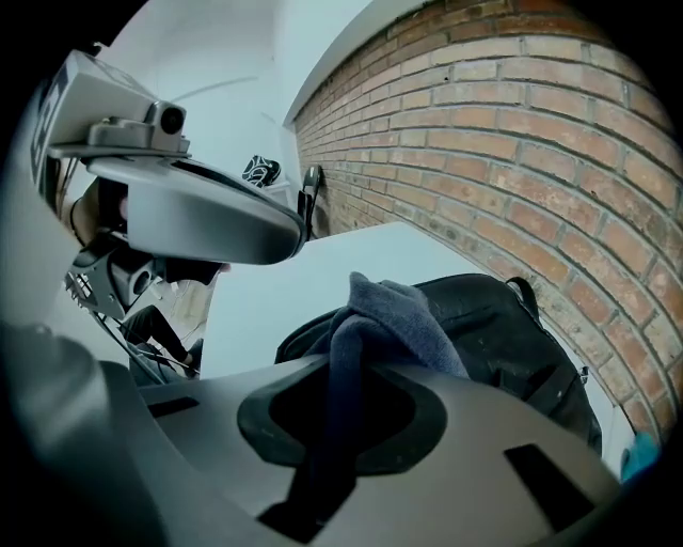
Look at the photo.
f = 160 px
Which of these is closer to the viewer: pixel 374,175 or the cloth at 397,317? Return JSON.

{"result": "cloth at 397,317"}

